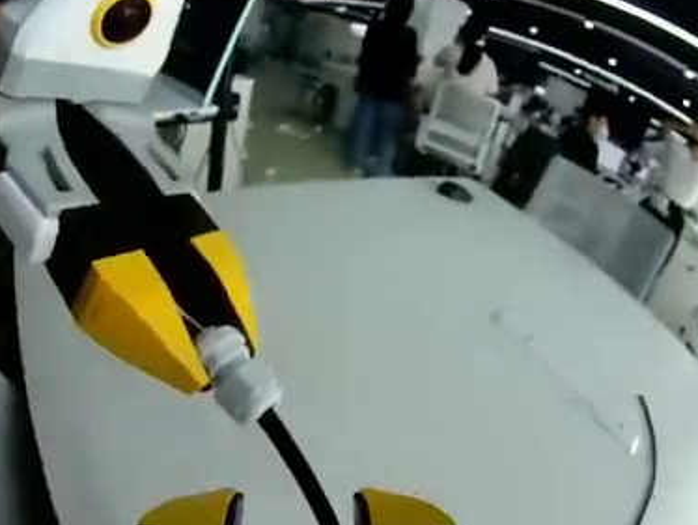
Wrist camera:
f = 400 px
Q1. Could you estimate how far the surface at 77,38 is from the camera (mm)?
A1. around 101 mm

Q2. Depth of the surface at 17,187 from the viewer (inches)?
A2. around 3.5 in

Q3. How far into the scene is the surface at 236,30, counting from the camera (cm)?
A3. around 52.0 cm

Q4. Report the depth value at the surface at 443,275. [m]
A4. around 0.629 m

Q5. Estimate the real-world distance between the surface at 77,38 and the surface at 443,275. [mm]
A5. around 592 mm

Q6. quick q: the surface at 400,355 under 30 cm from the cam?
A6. no

